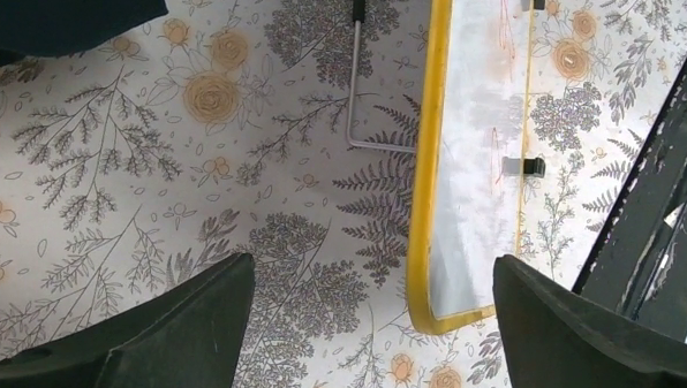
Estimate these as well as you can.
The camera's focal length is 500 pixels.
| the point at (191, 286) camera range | 11.7 cm. |
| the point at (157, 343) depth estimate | 8.8 cm. |
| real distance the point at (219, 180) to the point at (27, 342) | 15.8 cm. |
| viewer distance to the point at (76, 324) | 33.4 cm. |
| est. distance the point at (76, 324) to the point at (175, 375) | 28.1 cm. |
